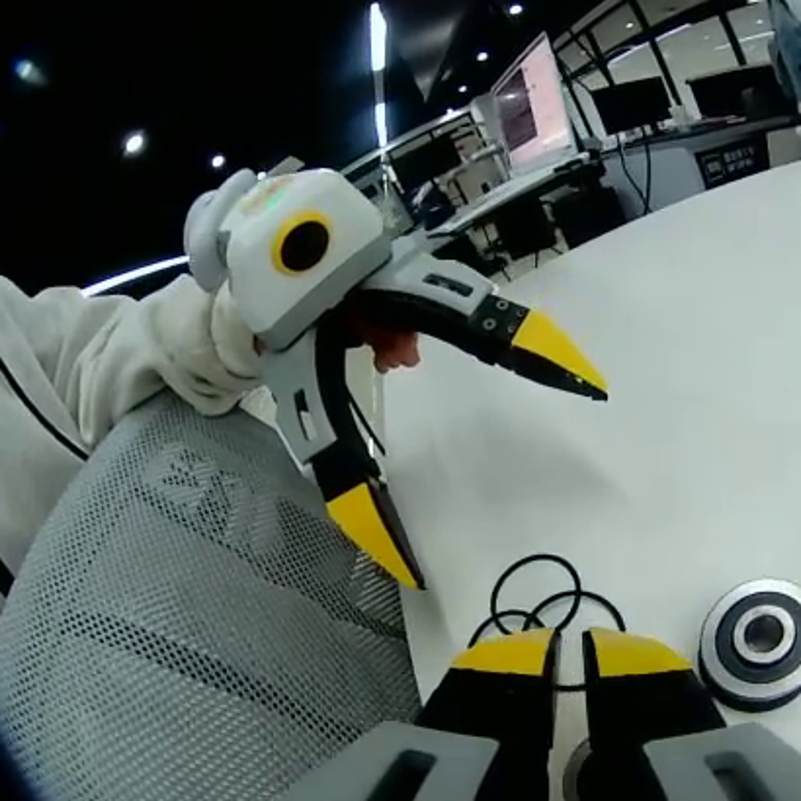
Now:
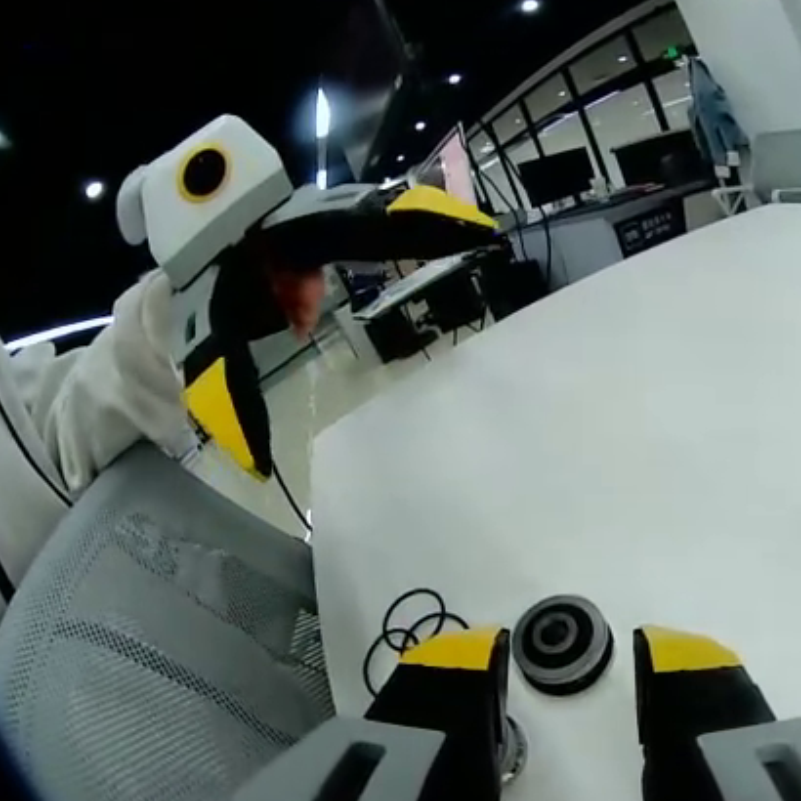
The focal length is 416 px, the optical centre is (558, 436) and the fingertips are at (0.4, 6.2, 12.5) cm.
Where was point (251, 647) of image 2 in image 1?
[309, 607]
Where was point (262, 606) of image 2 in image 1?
[326, 557]
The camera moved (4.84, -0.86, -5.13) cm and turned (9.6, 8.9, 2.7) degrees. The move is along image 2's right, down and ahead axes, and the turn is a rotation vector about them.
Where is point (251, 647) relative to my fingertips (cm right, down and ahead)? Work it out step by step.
Match in image 1: (309, 607)
Lens distortion: too large to triangulate
Estimated depth ≈ 19.9 cm
Right of the camera ≈ -21.2 cm
Down from the camera ≈ 14.6 cm
From the fingertips = (right, down, depth) - fingertips = (-21.2, 14.6, 19.9) - (0.4, 6.2, 12.5) = (-21.6, 8.4, 7.4) cm
Would closing now pinch that exact spot? no
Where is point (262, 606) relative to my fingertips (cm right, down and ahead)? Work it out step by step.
Match in image 1: (326, 557)
Lens distortion: too large to triangulate
Estimated depth ≈ 23.5 cm
Right of the camera ≈ -22.3 cm
Down from the camera ≈ 12.9 cm
From the fingertips = (right, down, depth) - fingertips = (-22.3, 12.9, 23.5) - (0.4, 6.2, 12.5) = (-22.7, 6.7, 11.0) cm
Would closing now pinch that exact spot? no
